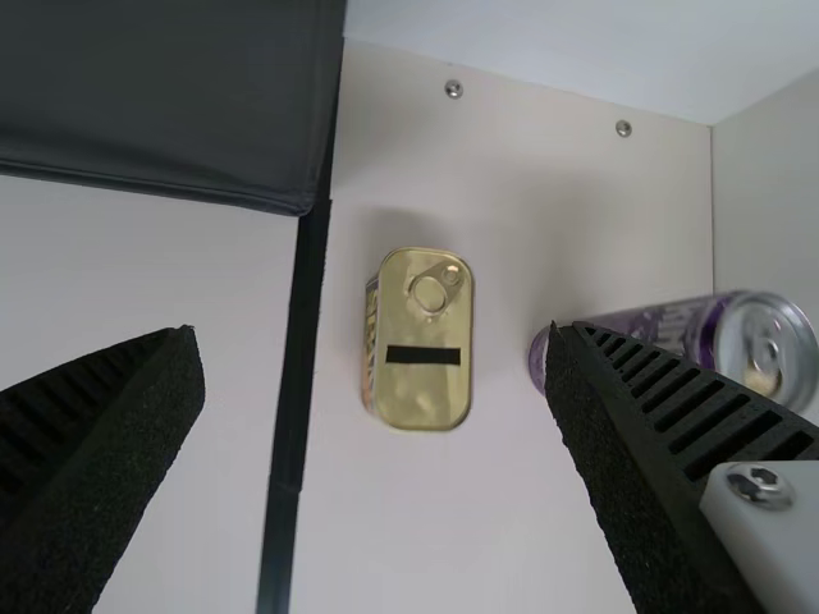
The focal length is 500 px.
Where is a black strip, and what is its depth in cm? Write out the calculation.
Location: (407, 354)
Opposite edges: (387, 354), (460, 356)
Span in the image = sqrt((460 - 387)^2 + (356 - 354)^2) = 73 px
True span ≈ 4.0 cm
Depth = focal length * true span / span in the image = 500 * 4.0 / 73 = 27.4 cm
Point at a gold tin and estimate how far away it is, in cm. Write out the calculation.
Location: (416, 389)
Opposite edges: (415, 429), (420, 249)
Span in the image = sqrt((420 - 415)^2 + (429 - 249)^2) = 180 px
True span ≈ 9.8 cm
Depth = focal length * true span / span in the image = 500 * 9.8 / 180 = 27.2 cm
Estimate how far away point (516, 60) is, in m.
0.346
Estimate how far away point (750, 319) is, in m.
0.203
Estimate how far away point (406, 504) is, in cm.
30.8
